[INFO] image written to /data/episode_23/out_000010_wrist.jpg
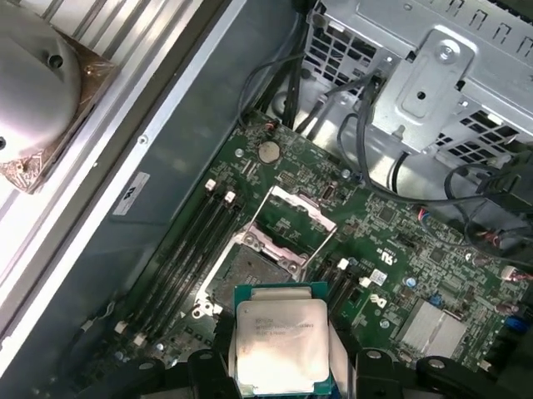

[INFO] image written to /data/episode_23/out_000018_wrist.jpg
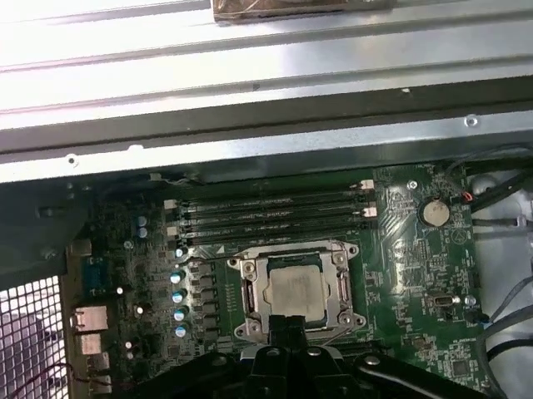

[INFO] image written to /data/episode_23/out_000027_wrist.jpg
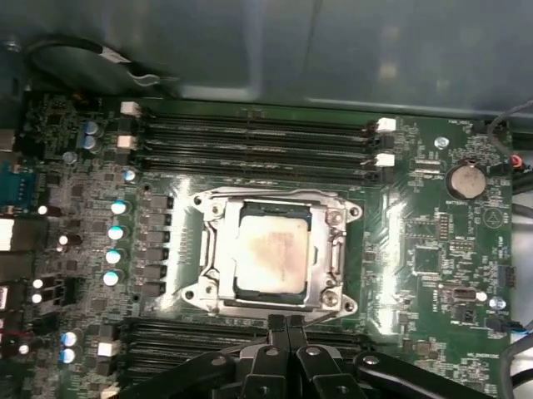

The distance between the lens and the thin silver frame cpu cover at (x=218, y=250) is 19.2 centimeters.
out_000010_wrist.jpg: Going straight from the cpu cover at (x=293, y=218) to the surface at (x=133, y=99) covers 20.3 centimeters.
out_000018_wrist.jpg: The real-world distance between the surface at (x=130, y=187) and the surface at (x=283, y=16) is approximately 19.9 centimeters.
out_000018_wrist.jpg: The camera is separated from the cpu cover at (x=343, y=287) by 25.2 centimeters.
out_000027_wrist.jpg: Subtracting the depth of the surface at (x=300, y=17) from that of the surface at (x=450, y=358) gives 6.7 centimeters.
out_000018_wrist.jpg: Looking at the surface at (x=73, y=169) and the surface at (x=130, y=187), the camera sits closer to the surface at (x=73, y=169).
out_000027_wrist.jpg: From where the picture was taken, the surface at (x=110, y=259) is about 18.8 centimeters away.
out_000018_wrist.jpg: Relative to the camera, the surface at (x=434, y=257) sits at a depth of 25.7 centimeters.
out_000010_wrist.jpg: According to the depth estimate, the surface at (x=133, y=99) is 33.6 centimeters from the camera.
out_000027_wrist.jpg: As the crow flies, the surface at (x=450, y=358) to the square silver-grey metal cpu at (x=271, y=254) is 12.2 centimeters.
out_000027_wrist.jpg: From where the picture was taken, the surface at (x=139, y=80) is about 18.5 centimeters away.
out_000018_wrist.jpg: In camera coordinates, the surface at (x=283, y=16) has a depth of 29.0 centimeters.
